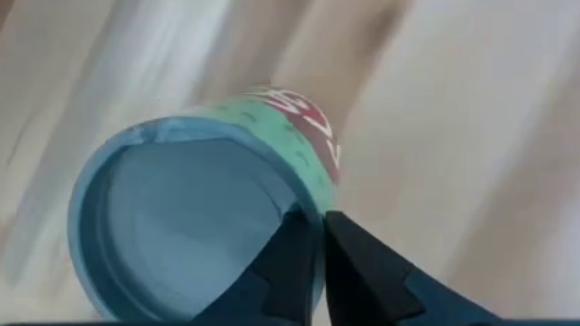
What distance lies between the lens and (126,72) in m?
0.217

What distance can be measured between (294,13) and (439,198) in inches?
4.76

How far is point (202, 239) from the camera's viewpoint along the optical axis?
122 millimetres

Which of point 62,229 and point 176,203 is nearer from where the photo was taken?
point 176,203

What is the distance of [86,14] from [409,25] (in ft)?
0.524

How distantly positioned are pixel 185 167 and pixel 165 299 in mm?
39

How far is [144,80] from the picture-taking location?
21.8 cm

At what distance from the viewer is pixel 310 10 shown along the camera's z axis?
0.220 meters

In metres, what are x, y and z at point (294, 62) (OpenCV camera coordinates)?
(0.002, -0.050, 0.223)

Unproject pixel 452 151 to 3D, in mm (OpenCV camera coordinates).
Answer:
(84, -6, 235)

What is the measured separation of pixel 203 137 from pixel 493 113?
18.1 cm

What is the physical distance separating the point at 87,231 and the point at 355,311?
76 millimetres

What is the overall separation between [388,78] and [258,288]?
0.589ft

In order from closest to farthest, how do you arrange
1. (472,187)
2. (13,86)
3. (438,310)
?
(438,310) < (13,86) < (472,187)

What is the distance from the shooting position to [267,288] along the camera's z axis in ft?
0.224

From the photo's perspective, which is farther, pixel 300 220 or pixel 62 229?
pixel 62 229

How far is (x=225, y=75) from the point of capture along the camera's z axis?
8.70 inches

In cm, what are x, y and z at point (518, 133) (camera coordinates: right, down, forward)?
(11.9, -1.6, 23.6)

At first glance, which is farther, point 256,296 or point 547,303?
point 547,303

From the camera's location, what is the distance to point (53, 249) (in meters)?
0.224

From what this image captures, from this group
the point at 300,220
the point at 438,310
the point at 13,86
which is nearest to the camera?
the point at 438,310

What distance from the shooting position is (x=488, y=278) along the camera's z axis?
245 mm

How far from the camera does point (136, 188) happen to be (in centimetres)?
11.9
